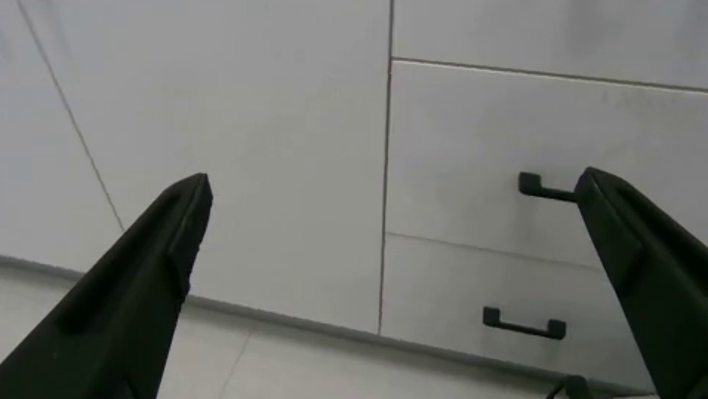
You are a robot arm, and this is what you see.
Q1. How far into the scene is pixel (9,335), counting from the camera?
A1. Maybe 0.832 m.

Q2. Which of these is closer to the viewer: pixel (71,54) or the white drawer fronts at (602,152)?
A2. It looks like the white drawer fronts at (602,152) is nearer.

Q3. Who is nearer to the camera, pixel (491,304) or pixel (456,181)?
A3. Pixel (456,181), it seems.

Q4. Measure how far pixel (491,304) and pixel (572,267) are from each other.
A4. I get 0.107 m.

